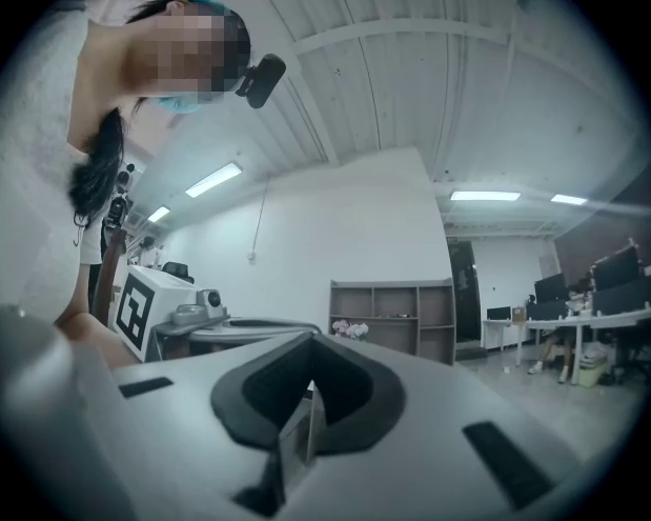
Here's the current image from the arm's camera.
The camera's distance to point [387, 213] comes out to 1.4 meters.
The camera's distance to point [460, 253] comes out to 3.4 meters.
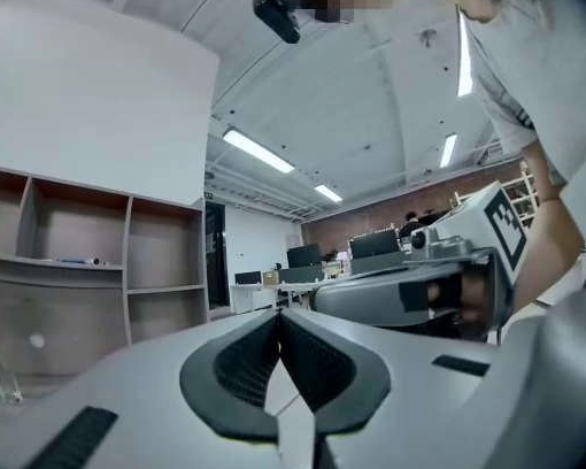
The camera's distance to point [385, 131] comes out to 2.4 meters.
The camera's distance to point [311, 91] comes out to 1.7 meters.
